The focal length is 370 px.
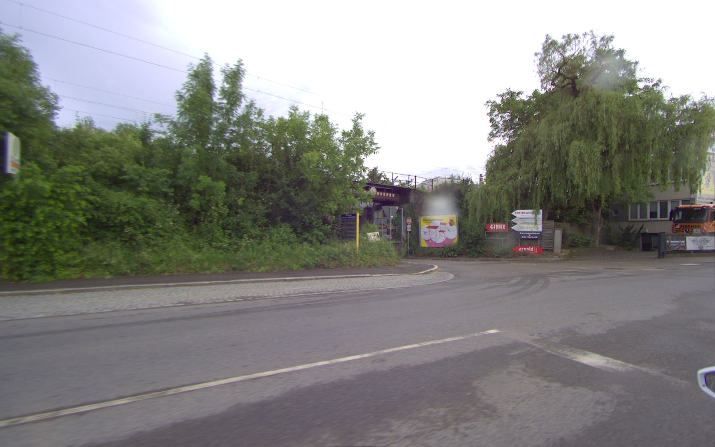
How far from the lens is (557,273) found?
11.8 meters

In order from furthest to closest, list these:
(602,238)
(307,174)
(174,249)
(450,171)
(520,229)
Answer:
(602,238) → (450,171) → (520,229) → (307,174) → (174,249)

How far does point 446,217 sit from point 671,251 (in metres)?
13.9

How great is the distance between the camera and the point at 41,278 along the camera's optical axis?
8.89 m

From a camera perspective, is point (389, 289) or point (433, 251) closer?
point (389, 289)

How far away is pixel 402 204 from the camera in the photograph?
31.2m

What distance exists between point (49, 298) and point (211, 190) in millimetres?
6607

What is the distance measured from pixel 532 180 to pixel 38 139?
981 inches

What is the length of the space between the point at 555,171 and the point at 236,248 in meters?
20.3

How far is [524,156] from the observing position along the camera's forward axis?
26.1 meters

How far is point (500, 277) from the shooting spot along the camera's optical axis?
1077 centimetres

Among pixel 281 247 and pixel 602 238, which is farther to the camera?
pixel 602 238

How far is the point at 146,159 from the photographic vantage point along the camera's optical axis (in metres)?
12.2

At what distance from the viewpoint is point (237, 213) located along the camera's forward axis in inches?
538

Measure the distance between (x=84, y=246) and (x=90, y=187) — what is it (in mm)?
1804

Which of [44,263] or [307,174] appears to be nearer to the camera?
[44,263]

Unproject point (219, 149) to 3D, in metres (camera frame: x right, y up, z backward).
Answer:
(-5.86, 3.05, -15.31)

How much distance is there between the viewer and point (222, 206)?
44.4ft

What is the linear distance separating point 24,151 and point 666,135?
30.8 metres

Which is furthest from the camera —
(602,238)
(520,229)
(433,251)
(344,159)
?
(602,238)

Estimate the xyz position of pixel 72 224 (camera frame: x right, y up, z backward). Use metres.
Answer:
(-7.56, 0.06, -9.62)

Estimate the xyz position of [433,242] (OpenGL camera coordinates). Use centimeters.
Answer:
(595, -126, -2976)

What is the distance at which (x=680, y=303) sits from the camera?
7356 millimetres
